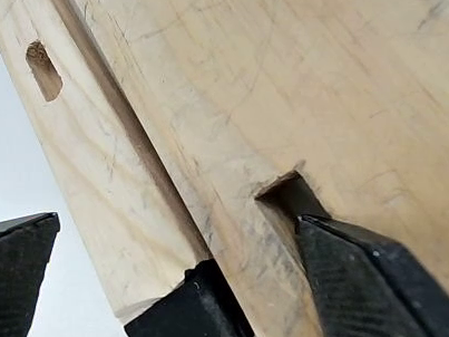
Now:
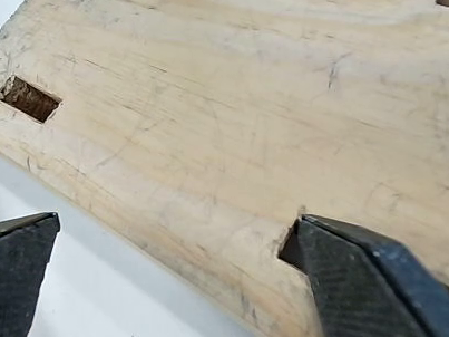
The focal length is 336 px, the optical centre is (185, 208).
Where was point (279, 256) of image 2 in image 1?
moved
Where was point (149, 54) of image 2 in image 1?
out of view
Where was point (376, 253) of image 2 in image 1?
on the gripper
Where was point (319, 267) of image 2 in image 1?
on the gripper
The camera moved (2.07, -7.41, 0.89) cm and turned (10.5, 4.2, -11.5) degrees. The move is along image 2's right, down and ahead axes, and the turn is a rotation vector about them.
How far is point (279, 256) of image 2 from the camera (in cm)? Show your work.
Same point in image 1: it moved, so can't triangulate
Estimated depth ≈ 9.6 cm
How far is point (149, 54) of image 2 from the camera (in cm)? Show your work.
Same point in image 1: out of view, so can't triangulate
Estimated depth ≈ 13.8 cm
